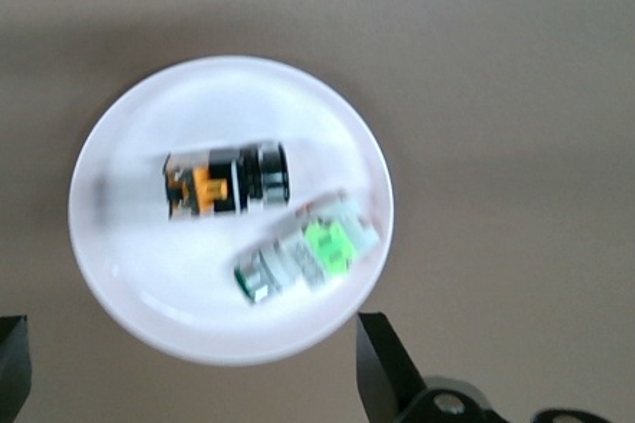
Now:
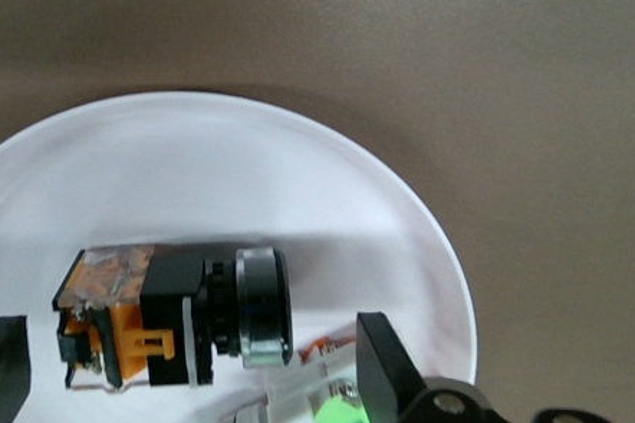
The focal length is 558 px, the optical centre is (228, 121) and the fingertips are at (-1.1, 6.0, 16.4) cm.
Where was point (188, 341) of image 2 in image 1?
[235, 186]
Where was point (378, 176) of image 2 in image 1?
[334, 103]
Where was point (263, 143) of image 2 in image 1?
[270, 86]
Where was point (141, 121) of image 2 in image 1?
[201, 76]
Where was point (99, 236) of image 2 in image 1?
[179, 145]
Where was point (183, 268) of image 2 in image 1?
[229, 151]
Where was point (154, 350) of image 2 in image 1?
[216, 194]
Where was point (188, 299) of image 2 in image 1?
[234, 162]
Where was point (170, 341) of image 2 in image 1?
[225, 187]
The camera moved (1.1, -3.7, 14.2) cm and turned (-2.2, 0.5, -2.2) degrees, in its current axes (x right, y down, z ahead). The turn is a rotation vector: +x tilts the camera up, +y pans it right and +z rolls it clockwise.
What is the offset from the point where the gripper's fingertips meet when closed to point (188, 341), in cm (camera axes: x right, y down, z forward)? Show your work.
Same point in image 1: (235, 186)
Lens distortion: small
Without the rotation = (235, 186) rotated by (2.2, -0.5, 2.2) degrees = (228, 164)
Parallax in y = 164 − 341 = -177 px
Pixels from centre = 164 − 121 = 43 px
Depth = (focal length × move down − pixels from centre × move ahead) ÷ parallax = (558 × (-3.7) − 43 × 14.2) ÷ (-177) = (-2064.6 − 610.6) ÷ (-177) = -2675.2 ÷ (-177) = 15.1 cm
Right of the camera = (x − centre x) × depth ÷ focal length = (188 − 228) × 15.1 ÷ 558 = -1.1 cm
Down from the camera = (y − centre y) × depth ÷ focal length = (341 − 121) × 15.1 ÷ 558 = 6.0 cm
Offset = (right, down, depth) − fingertips = (-1.1, 6.0, 15.1) − (-1.1, 6.0, 16.4) = (0.0, 0.0, -1.3) cm
Would the fingertips close on that exact spot? yes
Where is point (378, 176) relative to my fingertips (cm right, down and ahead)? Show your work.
Same point in image 1: (334, 103)
Lens distortion: small
Without the rotation = (334, 103) rotated by (2.2, -0.5, 2.2) degrees = (330, 86)
Parallax in y = 86 − 176 = -90 px
Pixels from centre = 86 − 121 = -35 px
Depth = (focal length × move down − pixels from centre × move ahead) ÷ parallax = (558 × (-3.7) − (-35) × 14.2) ÷ (-90) = (-2064.6 − (-497)) ÷ (-90) = -1567.6 ÷ (-90) = 17.4 cm
Right of the camera = (x − centre x) × depth ÷ focal length = (378 − 228) × 17.4 ÷ 558 = 4.7 cm
Down from the camera = (y − centre y) × depth ÷ focal length = (176 − 121) × 17.4 ÷ 558 = 1.7 cm
Offset = (right, down, depth) − fingertips = (4.7, 1.7, 17.4) − (-1.1, 6.0, 16.4) = (5.8, -4.3, 1.0) cm
Would the fingertips close on that exact spot? no
